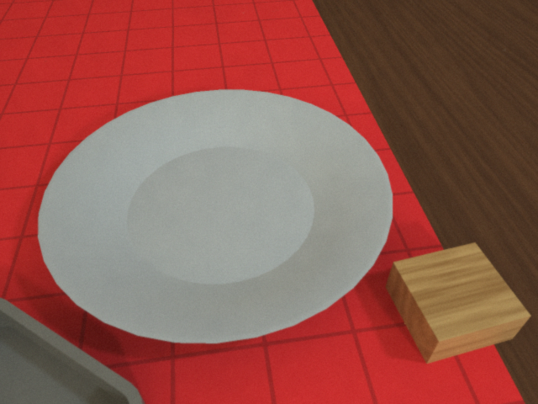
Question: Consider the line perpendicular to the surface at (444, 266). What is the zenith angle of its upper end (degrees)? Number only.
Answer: 0

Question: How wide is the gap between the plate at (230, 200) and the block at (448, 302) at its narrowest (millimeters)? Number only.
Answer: 8

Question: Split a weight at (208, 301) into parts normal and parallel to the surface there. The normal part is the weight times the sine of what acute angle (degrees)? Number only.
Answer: 66

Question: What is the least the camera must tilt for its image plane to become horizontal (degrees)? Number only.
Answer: 44

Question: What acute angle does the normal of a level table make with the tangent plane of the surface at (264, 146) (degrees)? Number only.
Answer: 68

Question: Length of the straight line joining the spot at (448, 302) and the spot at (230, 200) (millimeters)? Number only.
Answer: 138

